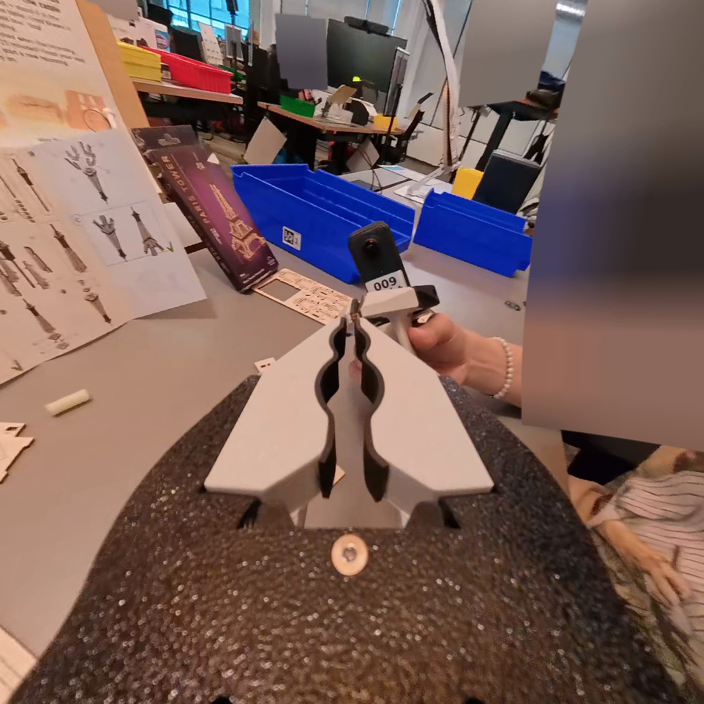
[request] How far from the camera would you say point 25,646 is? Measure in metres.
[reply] about 0.151 m
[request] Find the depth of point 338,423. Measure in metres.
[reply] about 0.296 m
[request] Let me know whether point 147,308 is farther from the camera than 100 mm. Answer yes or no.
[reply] yes
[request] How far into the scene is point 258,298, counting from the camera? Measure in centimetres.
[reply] about 42.0 cm
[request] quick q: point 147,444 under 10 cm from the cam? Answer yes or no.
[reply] no
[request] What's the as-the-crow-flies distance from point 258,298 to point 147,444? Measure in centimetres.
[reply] about 23.9 cm
